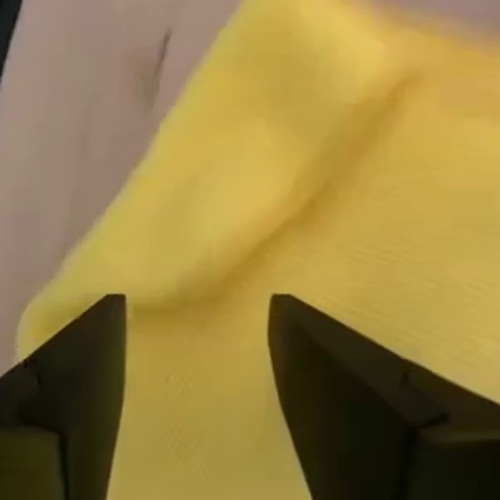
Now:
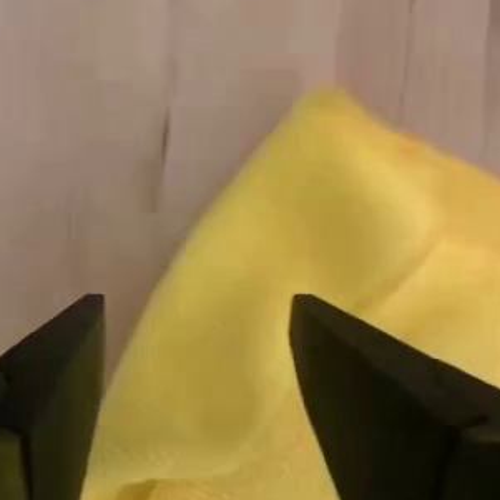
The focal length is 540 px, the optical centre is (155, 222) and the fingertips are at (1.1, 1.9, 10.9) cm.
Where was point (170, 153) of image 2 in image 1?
[165, 65]
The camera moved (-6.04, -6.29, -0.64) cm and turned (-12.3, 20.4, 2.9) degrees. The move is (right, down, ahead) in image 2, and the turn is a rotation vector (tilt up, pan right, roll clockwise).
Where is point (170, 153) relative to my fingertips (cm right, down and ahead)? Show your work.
In image 1: (165, 65)
Lens distortion: small
With the camera's turn undone = (165, 65) rotated by (12.3, -20.4, -2.9) degrees = (-57, -83)
Parallax in y = -83 - 153 = -236 px
Pixels from centre = -83 - 222 = -305 px
Depth = (focal length * move down - pixels from centre * move ahead) / parallax = (540 * (-6.29) - (-305) * (-0.64)) / (-236) = (-3396.6 - 195.2) / (-236) = -3591.8 / (-236) = 15.2 cm
Right of the camera = (x - centre x) * depth / focal length = (170 - 155) * 15.2 / 540 = 0.4 cm
Down from the camera = (y - centre y) * depth / focal length = (153 - 222) * 15.2 / 540 = -1.9 cm
From the fingertips = (right, down, depth) - fingertips = (0.4, -1.9, 15.2) - (1.1, 1.9, 10.9) = (-0.7, -3.8, 4.3) cm
Would the fingertips close on that exact spot? no
